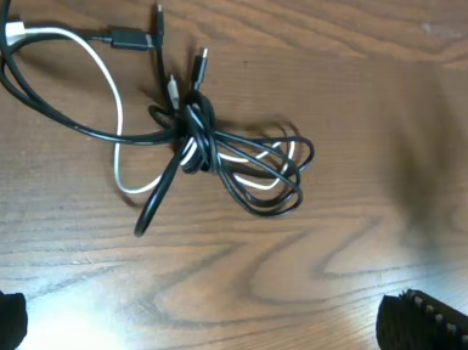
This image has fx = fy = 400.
required lateral move for the white plug at 13,27: Left
Gripper-view vertical move to the white plug at 13,27: Up
the white plug at 13,27 offset from the fingertips along pointing direction: 197 mm
